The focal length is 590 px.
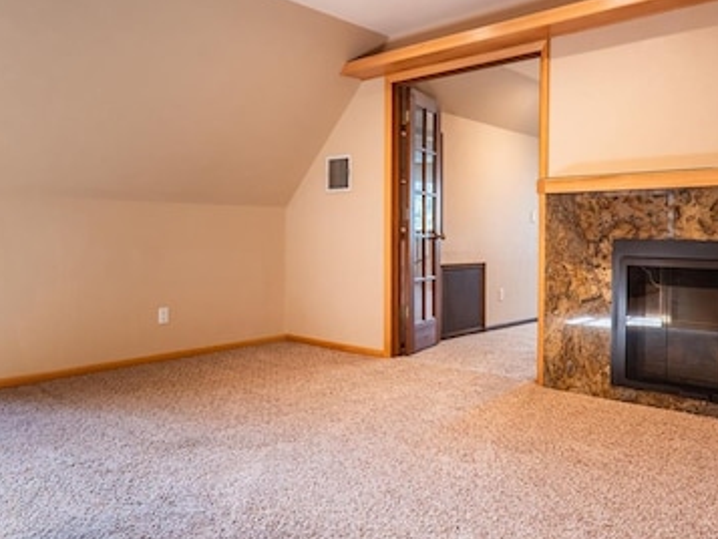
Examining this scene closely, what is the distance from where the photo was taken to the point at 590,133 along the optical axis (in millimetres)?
3481

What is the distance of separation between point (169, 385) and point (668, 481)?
118 inches

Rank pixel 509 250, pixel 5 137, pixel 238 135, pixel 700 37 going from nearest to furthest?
pixel 700 37, pixel 5 137, pixel 238 135, pixel 509 250

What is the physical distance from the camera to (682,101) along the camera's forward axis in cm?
310

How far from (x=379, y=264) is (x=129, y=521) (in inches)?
114

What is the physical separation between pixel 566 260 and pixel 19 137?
3.45 meters

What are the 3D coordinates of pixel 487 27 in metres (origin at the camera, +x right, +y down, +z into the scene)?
(0.82, -1.54, 3.60)

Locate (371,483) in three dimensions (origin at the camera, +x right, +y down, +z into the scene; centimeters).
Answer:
(6, 84, 242)

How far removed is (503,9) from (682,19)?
1137mm

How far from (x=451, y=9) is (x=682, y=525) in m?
3.23

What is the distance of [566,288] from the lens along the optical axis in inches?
144

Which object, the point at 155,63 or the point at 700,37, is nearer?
the point at 700,37

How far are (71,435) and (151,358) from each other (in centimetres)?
166

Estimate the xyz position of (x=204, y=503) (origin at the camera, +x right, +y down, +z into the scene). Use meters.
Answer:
(-0.56, 0.85, 2.30)

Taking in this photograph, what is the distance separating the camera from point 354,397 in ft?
12.0

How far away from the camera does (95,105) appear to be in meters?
3.79

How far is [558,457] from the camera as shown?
2630 millimetres

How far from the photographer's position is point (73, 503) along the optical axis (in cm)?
234

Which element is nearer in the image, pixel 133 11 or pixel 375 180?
pixel 133 11

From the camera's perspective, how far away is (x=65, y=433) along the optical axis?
313 centimetres

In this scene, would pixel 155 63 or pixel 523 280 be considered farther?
pixel 523 280

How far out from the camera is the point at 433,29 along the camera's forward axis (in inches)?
164

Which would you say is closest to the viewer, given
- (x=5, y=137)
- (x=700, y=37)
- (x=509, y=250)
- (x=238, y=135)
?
(x=700, y=37)
